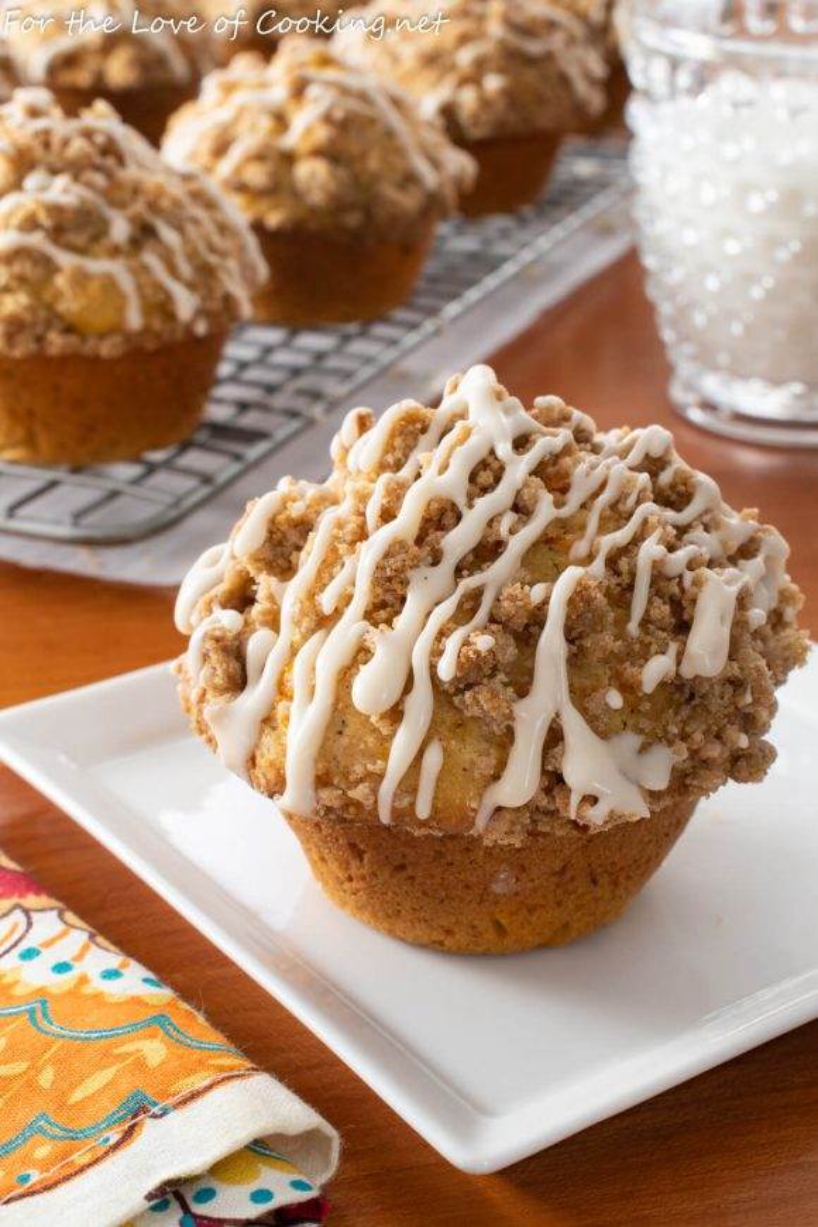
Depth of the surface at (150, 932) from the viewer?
39.1 centimetres
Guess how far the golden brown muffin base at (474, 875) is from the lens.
36.9 centimetres
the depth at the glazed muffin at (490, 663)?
35.0 centimetres
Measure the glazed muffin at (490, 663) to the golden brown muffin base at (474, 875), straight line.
3.6 centimetres
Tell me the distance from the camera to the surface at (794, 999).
35.3 centimetres
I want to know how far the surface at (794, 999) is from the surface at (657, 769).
3.6 centimetres
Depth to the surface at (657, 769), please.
35.5 centimetres
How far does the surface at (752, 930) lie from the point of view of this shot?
37.6 centimetres
